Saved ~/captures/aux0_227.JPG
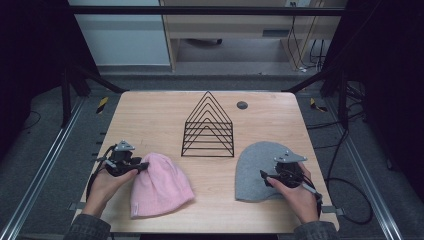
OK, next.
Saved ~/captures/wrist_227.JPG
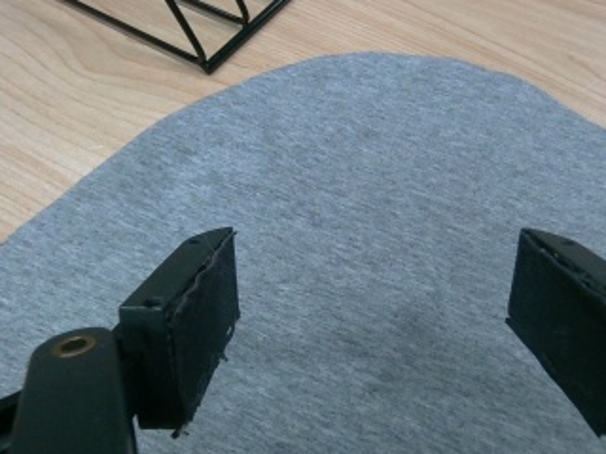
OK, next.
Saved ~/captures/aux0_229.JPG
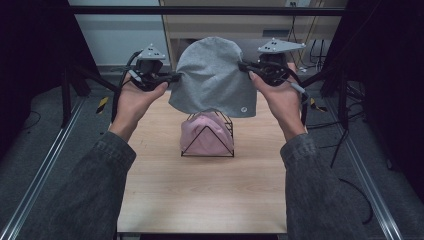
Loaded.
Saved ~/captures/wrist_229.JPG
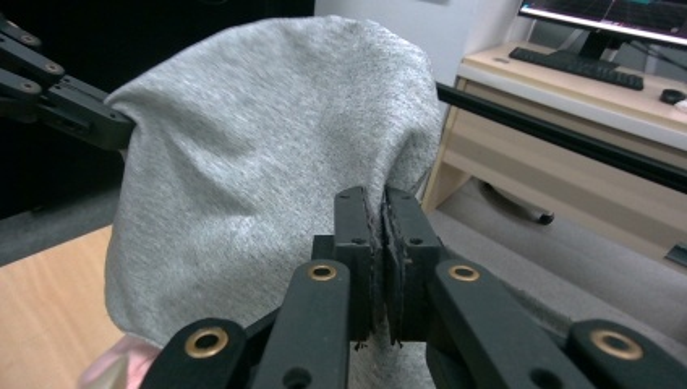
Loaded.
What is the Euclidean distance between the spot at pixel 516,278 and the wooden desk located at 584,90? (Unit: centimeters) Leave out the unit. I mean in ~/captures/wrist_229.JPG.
73.0
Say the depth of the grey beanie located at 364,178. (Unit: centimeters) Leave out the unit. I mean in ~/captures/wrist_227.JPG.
15.8
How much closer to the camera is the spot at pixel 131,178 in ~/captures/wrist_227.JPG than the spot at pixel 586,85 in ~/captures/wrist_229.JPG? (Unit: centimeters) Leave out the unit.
96.4
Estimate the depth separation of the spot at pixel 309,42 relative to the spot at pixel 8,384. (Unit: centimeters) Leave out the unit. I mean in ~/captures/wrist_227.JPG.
7.5
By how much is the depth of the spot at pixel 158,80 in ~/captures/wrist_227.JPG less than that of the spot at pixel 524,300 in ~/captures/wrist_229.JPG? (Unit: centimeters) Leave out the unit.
111.9
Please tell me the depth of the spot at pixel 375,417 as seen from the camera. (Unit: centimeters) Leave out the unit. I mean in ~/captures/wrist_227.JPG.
11.9
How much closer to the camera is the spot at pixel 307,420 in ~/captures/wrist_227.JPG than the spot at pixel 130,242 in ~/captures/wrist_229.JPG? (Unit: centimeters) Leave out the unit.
7.6
